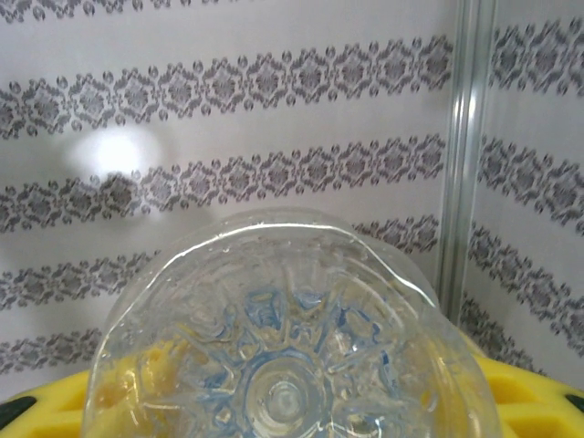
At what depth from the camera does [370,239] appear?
607 mm

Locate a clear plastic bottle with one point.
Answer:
[282,338]

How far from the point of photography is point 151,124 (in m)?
0.50

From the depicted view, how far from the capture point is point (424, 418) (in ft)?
0.20

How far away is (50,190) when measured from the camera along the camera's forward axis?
1.707ft

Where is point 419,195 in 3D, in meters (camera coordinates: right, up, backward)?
(0.207, 0.044, -0.583)

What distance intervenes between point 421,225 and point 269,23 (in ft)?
1.28

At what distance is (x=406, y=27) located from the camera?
0.48 meters

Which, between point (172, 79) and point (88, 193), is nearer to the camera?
point (172, 79)

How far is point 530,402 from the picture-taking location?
63mm

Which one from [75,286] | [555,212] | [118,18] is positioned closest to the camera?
[555,212]

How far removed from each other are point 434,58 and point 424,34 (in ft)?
0.12

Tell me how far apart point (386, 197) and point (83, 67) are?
469 mm

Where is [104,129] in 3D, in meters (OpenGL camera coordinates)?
(-0.261, 0.130, -0.495)

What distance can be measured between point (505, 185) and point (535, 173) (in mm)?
57

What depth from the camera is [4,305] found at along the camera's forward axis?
58.7cm

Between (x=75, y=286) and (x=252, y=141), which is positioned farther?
(x=75, y=286)

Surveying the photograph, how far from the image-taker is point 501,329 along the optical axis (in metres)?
0.53
